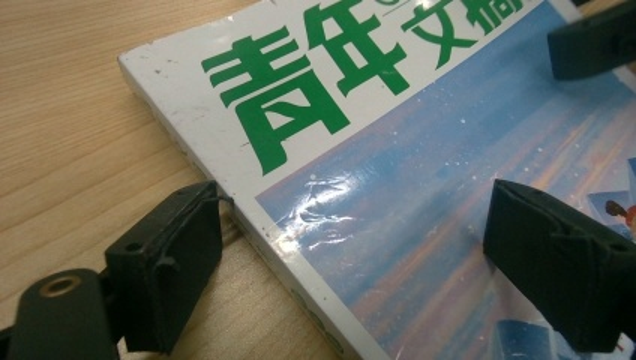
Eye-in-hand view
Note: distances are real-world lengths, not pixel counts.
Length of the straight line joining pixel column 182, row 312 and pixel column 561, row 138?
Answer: 14.8 centimetres
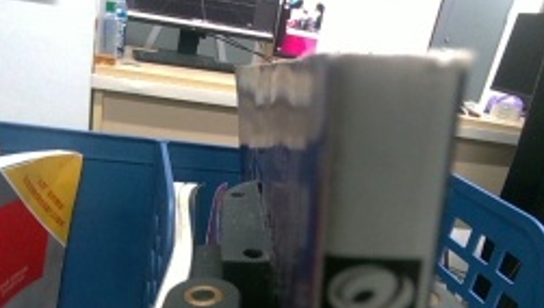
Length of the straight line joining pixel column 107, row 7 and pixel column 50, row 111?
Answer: 32.8 centimetres
